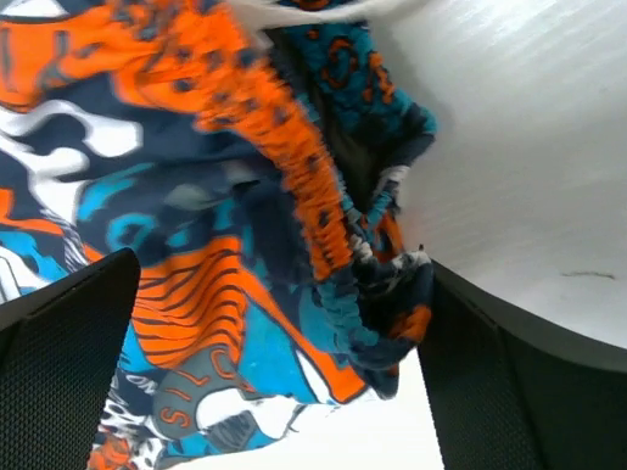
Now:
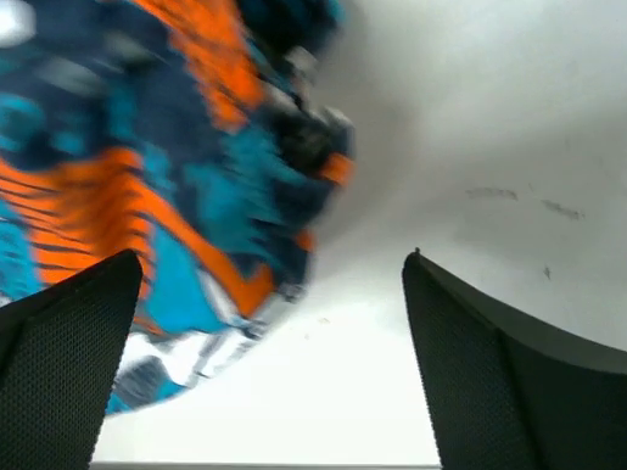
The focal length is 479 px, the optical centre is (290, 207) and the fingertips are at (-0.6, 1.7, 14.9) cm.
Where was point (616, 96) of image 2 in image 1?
out of view
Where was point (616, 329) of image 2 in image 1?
out of view
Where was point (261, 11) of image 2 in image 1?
[360, 127]
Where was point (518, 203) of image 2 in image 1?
[616, 284]
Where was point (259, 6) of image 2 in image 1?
[358, 123]
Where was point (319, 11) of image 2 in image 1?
[410, 122]
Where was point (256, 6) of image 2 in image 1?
[355, 123]
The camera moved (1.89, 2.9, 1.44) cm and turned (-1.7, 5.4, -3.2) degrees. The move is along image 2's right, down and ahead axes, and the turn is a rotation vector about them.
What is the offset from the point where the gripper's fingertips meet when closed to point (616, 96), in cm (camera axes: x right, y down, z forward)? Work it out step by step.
In image 1: out of view, so can't triangulate
Depth by eye ~ 13.2 cm
Right of the camera = (x - centre x) * depth / focal length = (616 - 290) * 13.2 / 479 = 9.0 cm
Down from the camera = (y - centre y) * depth / focal length = (96 - 207) * 13.2 / 479 = -3.1 cm
Offset = (right, down, depth) - fingertips = (9.0, -3.1, 13.2) - (-0.6, 1.7, 14.9) = (9.6, -4.8, -1.7) cm
Between the fingers? no
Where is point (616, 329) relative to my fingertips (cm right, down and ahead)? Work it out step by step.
In image 1: out of view, so can't triangulate
Depth by eye ~ 16.9 cm
Right of the camera ~ 11.7 cm
Down from the camera ~ 4.4 cm
Offset = (right, down, depth) - fingertips = (11.7, 4.4, 16.9) - (-0.6, 1.7, 14.9) = (12.3, 2.7, 2.0) cm
Between the fingers? no
